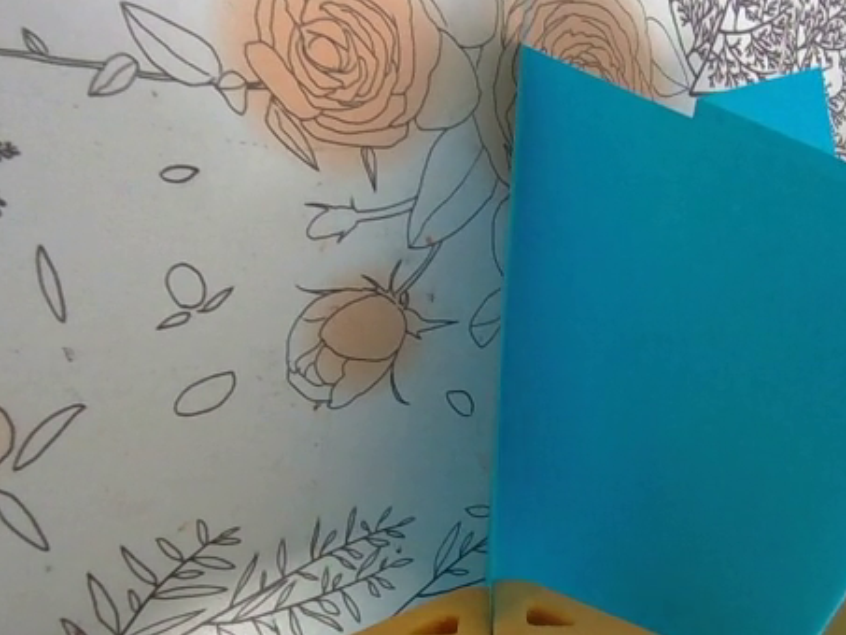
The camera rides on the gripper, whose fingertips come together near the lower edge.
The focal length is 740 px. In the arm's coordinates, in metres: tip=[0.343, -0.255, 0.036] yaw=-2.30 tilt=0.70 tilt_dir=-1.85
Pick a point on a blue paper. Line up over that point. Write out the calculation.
Blue paper: at (753, 333)
Spot straight below the gripper: (390, 553)
Offset right in the picture ~ 0.028 m
Offset up in the picture ~ 0.036 m
Picture right, in the arm's axes = (cos(yaw), sin(yaw)) = (cos(-2.30), sin(-2.30)) = (-0.666, -0.746)
Picture up, in the arm's axes = (-sin(yaw), cos(yaw)) = (0.746, -0.666)
Move = offset right * picture right + offset up * picture up = 0.028 * (-0.666, -0.746) + 0.036 * (0.746, -0.666) = (0.008, -0.045) m
New position = tip + move = (0.343, -0.255) + (0.008, -0.045) = (0.351, -0.300) m
Length of the move = sqrt(0.008**2 + (-0.045)**2) = 0.046 m
Already lined up (within 0.02 m)? 0.046 >= 0.02, so no
